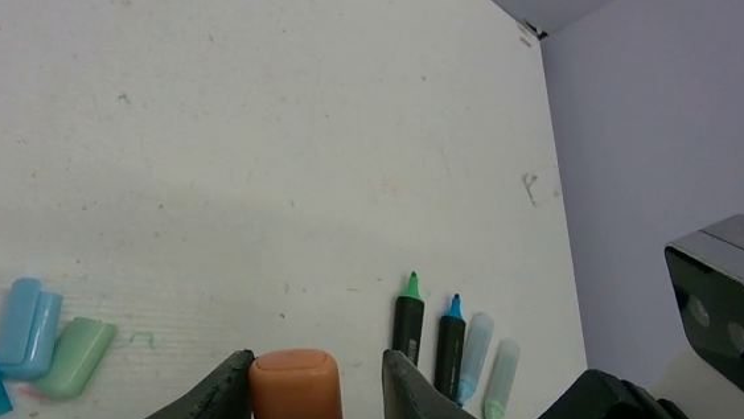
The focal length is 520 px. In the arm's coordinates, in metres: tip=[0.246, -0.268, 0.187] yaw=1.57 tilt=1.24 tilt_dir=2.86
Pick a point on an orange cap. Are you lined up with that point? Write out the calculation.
Orange cap: at (297, 406)
Going straight down, the gripper lands at: (122, 395)
Offset right in the picture: about -0.016 m (as if seen from straight overhead; perspective puts the point's pixel right of the landing spot)
Offset up in the picture: about -0.013 m
Picture right, in the arm's axes = (cos(yaw), sin(yaw)) = (cos(1.57), sin(1.57)) = (0.001, 1.000)
Picture up, in the arm's axes = (-sin(yaw), cos(yaw)) = (-1.000, 0.001)
Move = offset right * picture right + offset up * picture up = -0.016 * (0.001, 1.000) + (-0.013) * (-1.000, 0.001) = (0.013, -0.016) m
Goal = tip + move = (0.246, -0.268) + (0.013, -0.016) = (0.259, -0.284) m
Distance to move = sqrt(0.013^2 + (-0.016)^2) = 0.021 m
Lined up (within 0.02 m)? 0.021 >= 0.02, so no
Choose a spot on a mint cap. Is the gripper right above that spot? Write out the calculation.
Mint cap: at (75, 357)
Going straight down, the gripper lands at: (122, 395)
Offset right in the picture: about -0.031 m
Offset up in the picture: about 0.015 m
Picture right, in the arm's axes = (cos(yaw), sin(yaw)) = (cos(1.57), sin(1.57)) = (0.001, 1.000)
Picture up, in the arm's axes = (-sin(yaw), cos(yaw)) = (-1.000, 0.001)
Move = offset right * picture right + offset up * picture up = -0.031 * (0.001, 1.000) + 0.015 * (-1.000, 0.001) = (-0.015, -0.031) m
Goal = tip + move = (0.246, -0.268) + (-0.015, -0.031) = (0.231, -0.299) m
Distance to move = sqrt((-0.015)^2 + (-0.031)^2) = 0.034 m
Lined up (within 0.02 m)? 0.034 >= 0.02, so no
